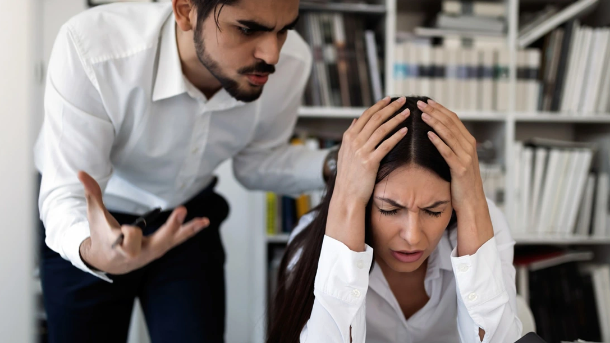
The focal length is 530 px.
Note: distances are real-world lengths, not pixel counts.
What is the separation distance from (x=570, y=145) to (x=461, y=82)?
0.54m

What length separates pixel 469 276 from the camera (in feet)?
3.01

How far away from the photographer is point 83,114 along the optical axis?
3.64 feet

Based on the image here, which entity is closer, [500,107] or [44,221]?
[44,221]

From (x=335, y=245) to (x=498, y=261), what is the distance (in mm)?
291

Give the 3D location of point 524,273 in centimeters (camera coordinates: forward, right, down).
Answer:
(220, 91, 42)

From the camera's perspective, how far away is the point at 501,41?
2.14 metres

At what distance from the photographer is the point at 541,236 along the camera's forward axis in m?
2.17

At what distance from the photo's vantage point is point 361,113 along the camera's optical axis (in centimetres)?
214

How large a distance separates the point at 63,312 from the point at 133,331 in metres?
1.06

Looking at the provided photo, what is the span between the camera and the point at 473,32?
2.15m

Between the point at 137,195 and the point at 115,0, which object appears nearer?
the point at 137,195

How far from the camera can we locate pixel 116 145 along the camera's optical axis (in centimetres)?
126

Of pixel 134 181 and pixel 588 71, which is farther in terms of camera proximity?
pixel 588 71

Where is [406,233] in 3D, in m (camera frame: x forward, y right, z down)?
(0.95, 0.18, 0.11)

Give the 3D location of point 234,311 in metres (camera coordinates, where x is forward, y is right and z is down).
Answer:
(2.45, -0.32, 0.64)

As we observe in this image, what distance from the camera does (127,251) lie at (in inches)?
29.3

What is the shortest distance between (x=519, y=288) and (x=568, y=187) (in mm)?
462

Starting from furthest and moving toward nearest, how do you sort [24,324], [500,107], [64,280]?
[500,107]
[64,280]
[24,324]

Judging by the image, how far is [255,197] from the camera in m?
2.20

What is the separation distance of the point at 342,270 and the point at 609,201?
1.75m

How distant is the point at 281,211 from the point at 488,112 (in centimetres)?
93

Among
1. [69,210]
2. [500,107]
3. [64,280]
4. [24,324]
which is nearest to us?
[24,324]
